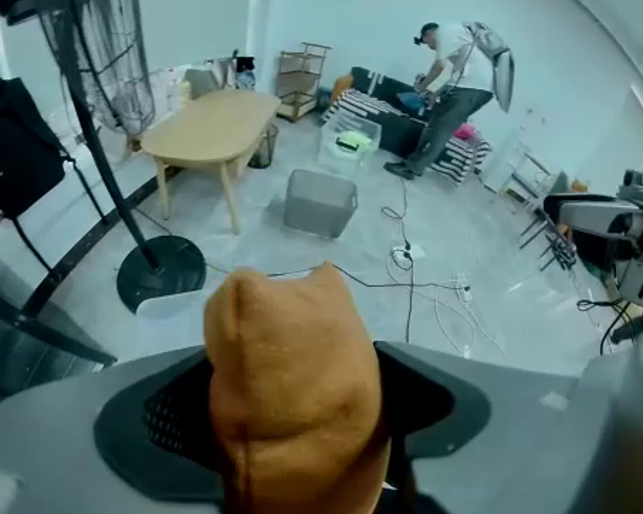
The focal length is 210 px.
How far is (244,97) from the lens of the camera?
105.6 cm

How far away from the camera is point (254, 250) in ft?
3.215

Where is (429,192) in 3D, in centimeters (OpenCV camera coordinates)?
(94.8, -54.7, 173.5)

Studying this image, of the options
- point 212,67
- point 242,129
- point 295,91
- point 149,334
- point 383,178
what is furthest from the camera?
point 295,91

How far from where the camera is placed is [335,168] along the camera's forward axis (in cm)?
156.7

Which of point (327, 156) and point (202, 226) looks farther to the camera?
point (327, 156)

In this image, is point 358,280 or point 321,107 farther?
point 321,107

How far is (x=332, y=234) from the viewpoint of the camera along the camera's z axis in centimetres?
114.4

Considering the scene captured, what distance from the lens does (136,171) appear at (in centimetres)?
81.6

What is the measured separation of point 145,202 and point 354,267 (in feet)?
3.996

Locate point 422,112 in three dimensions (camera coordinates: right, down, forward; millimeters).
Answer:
(1186, -1603, 2038)

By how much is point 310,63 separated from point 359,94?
69.9cm

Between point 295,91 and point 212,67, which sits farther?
point 295,91

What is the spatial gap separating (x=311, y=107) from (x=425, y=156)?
1.455 meters

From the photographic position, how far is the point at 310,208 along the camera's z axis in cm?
100.2

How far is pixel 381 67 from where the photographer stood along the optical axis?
185.2 cm

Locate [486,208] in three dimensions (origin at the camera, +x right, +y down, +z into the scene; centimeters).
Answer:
(170.8, -47.2, 191.6)

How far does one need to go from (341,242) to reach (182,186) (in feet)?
3.298

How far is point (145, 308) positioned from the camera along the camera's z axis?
463 mm

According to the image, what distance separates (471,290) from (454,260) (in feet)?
0.719

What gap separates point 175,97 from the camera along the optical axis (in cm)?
87.7

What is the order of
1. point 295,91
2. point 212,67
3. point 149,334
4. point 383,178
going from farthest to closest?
1. point 295,91
2. point 383,178
3. point 212,67
4. point 149,334

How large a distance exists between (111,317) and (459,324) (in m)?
1.621
